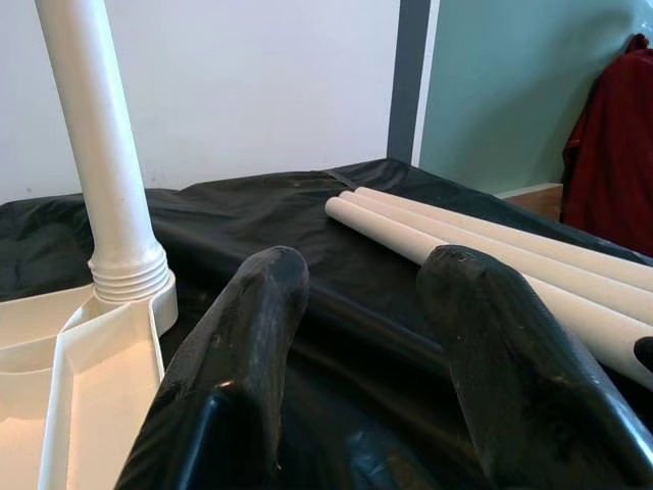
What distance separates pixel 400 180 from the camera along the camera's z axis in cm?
73.1

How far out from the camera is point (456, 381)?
82 mm

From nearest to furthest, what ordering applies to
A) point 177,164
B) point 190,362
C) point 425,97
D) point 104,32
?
point 190,362 → point 104,32 → point 177,164 → point 425,97

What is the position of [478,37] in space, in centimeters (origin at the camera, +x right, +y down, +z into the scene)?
(32.1, -44.6, 90.2)

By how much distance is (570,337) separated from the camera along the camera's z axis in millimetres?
65

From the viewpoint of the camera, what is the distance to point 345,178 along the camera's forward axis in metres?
0.740

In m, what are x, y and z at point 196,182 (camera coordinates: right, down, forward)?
(-0.213, -0.096, 0.662)

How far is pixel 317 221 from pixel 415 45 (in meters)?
0.491

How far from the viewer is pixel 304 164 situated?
0.775m

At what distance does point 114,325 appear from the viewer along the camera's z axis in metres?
0.292

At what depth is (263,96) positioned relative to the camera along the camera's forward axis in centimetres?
68.2

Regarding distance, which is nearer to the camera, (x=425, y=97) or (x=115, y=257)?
(x=115, y=257)

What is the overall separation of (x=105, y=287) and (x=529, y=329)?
29.0cm

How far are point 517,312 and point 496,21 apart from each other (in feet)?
3.382

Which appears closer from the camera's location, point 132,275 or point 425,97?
point 132,275

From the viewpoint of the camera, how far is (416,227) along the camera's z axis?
442 millimetres

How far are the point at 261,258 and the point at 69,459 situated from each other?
221 millimetres

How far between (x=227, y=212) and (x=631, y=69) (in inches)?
45.09

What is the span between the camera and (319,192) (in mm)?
660

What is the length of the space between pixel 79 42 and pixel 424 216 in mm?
343

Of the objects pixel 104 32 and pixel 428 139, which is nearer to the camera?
pixel 104 32

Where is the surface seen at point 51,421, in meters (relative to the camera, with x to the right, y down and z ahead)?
(-0.157, 0.101, 0.233)

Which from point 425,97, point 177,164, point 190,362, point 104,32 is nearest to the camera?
point 190,362
